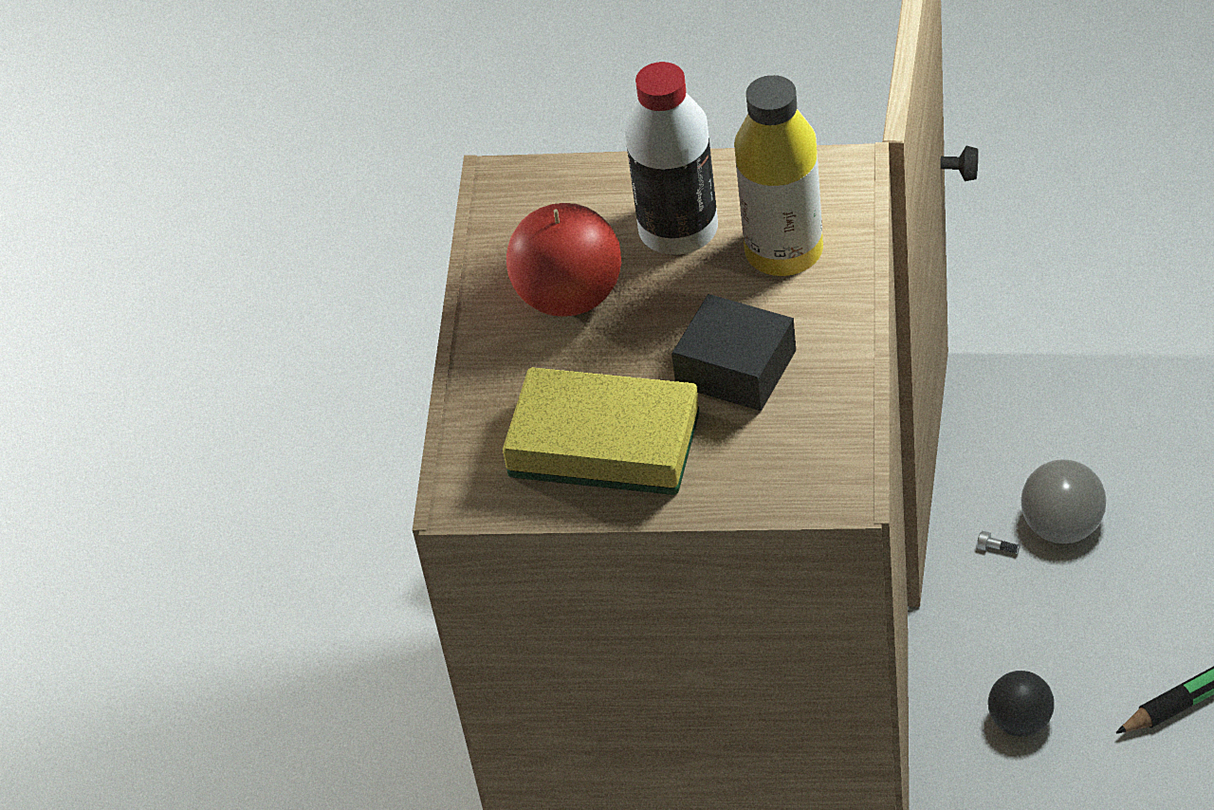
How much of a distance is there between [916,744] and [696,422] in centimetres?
53.7

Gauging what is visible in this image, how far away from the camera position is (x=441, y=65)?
269.5 cm

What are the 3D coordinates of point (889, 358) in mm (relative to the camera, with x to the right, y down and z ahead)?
(172, -28, 1719)

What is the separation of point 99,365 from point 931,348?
2.490 feet

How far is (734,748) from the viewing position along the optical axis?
1811 millimetres

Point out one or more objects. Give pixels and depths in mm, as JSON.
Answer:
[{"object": "block", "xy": [734, 351], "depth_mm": 1689}, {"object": "bolt", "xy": [996, 543], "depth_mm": 2238}]

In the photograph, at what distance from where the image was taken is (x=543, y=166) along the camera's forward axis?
1855 mm

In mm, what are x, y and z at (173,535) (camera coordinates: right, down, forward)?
(-361, 109, 2347)

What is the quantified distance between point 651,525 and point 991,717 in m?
0.56

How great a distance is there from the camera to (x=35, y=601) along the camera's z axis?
2316 millimetres

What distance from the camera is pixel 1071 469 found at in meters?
2.21

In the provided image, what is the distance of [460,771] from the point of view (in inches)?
85.13

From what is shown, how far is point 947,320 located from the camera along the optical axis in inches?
92.47

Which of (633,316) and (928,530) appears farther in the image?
(928,530)

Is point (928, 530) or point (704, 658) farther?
point (928, 530)

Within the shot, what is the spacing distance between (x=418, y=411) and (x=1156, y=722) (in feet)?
2.25

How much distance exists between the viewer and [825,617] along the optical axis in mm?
1698
